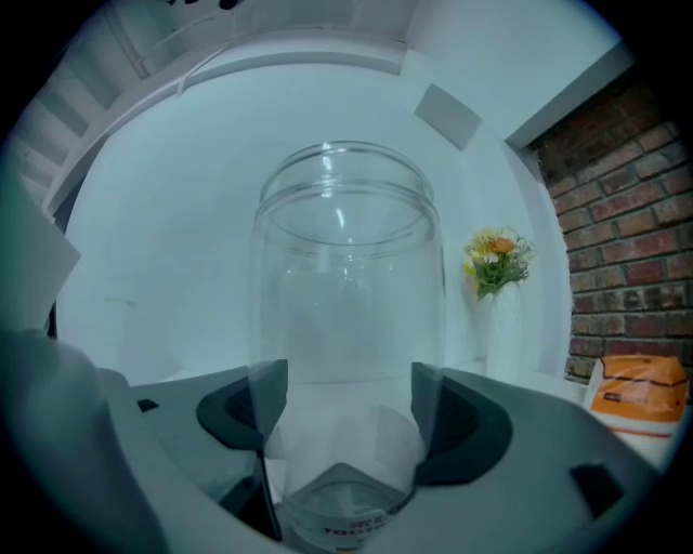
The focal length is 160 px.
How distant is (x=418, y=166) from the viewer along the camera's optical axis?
392 millimetres

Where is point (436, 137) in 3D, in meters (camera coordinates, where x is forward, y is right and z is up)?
(0.419, 0.310, 0.487)

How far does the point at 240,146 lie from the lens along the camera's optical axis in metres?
0.335

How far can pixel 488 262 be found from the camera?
24.9cm

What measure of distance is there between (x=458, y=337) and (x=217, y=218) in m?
0.650

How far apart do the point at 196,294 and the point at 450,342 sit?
602mm

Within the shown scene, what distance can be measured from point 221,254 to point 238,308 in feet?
0.407

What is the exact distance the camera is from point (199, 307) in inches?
11.11

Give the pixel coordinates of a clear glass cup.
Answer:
(348, 335)

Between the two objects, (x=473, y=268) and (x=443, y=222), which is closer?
(x=473, y=268)

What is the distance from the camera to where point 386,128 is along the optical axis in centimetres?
39.8

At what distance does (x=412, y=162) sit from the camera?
39.0 centimetres

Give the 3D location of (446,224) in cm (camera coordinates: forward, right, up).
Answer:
(37.9, 26.0, 14.2)

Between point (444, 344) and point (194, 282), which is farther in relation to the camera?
point (444, 344)

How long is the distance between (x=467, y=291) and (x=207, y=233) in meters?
0.648

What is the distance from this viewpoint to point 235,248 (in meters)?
0.307

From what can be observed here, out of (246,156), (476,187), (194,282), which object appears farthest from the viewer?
(476,187)

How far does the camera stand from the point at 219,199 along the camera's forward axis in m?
0.313
